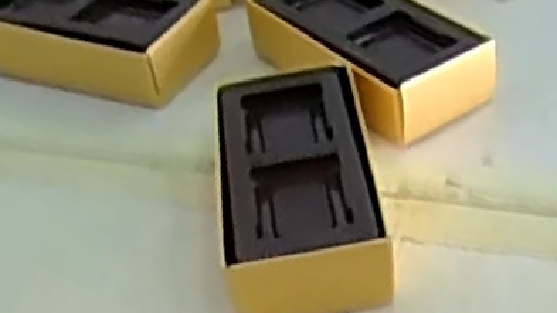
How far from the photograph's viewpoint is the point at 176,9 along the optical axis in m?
0.51

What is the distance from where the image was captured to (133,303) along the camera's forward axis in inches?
15.03

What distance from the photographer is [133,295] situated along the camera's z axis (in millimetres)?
386

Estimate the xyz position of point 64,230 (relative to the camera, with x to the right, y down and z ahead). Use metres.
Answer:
(-0.083, 0.029, 0.421)

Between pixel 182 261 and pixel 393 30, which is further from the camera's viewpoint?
pixel 393 30

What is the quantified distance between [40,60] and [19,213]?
0.320ft

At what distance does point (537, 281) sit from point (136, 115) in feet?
0.67

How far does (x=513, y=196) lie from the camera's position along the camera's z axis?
0.41 metres

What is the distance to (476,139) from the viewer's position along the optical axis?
43.2 centimetres

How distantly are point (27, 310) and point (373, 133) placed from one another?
157mm

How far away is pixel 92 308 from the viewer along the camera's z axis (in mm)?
383

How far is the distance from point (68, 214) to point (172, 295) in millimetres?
69

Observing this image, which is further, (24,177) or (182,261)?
(24,177)

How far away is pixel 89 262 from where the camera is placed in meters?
0.40

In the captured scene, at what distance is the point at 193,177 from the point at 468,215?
0.386 feet

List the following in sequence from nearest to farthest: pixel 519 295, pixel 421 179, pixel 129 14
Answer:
pixel 519 295 < pixel 421 179 < pixel 129 14

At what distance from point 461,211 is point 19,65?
233mm

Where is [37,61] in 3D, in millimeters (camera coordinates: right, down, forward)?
(-112, -45, 504)

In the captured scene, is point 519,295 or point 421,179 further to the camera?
point 421,179

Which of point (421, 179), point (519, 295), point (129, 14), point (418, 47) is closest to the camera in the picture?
point (519, 295)

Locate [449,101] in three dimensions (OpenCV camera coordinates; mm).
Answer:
(72, -23, 432)

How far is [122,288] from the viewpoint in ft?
1.28

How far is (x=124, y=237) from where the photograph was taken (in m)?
0.41
